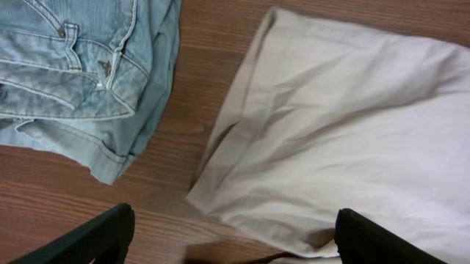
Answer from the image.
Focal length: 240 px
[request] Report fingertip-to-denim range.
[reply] 258 mm
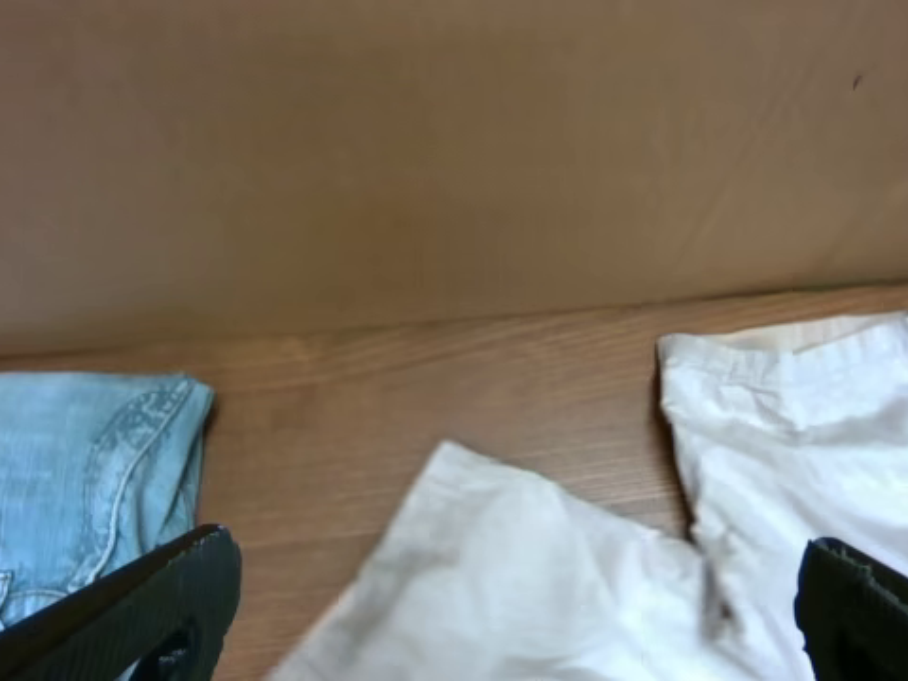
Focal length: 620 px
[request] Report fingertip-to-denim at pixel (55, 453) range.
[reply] 429 mm
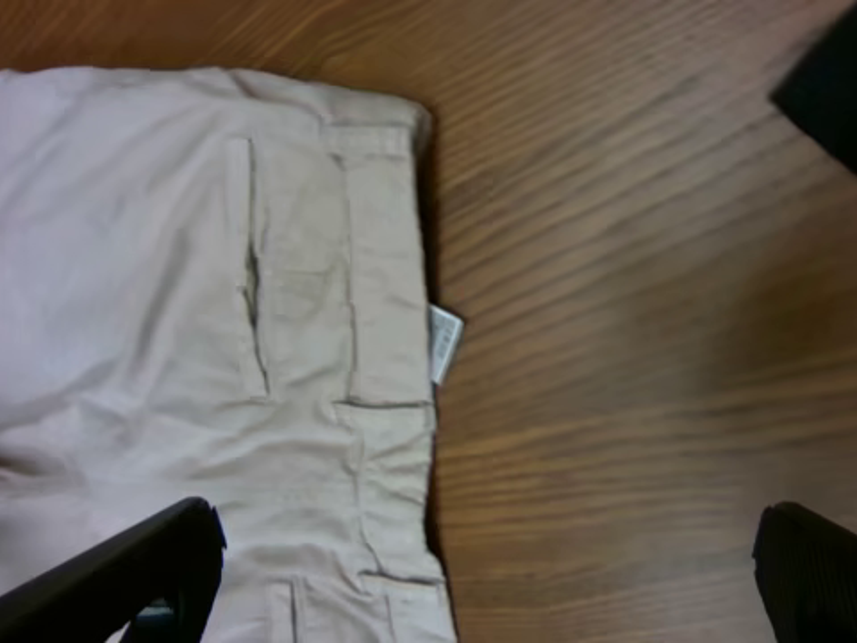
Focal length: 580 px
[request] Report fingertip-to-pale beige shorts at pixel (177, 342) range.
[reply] 311 mm
